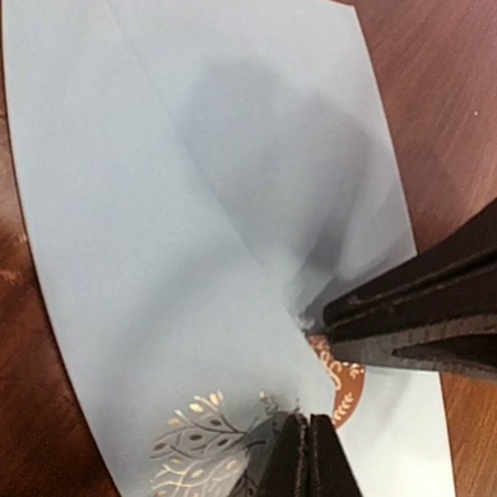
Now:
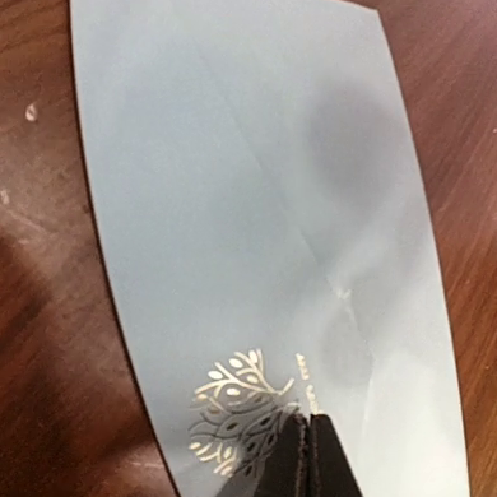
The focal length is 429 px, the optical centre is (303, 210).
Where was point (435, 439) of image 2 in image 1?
[419, 454]
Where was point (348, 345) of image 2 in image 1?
[314, 377]
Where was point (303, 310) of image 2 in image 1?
[259, 347]
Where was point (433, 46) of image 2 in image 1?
[405, 26]
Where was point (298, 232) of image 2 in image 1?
[248, 260]
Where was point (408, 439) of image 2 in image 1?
[388, 460]
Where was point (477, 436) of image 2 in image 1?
[465, 442]
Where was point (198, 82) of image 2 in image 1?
[118, 99]
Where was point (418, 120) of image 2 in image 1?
[388, 111]
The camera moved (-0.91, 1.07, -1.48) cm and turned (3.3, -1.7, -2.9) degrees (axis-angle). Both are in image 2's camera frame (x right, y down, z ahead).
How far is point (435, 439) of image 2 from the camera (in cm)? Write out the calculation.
Same point in image 1: (419, 454)
Lens distortion: too large to triangulate
Depth by eye ≈ 14.0 cm
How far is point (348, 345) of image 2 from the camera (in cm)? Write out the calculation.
Same point in image 1: (314, 377)
Lens distortion: too large to triangulate
Depth by eye ≈ 11.6 cm
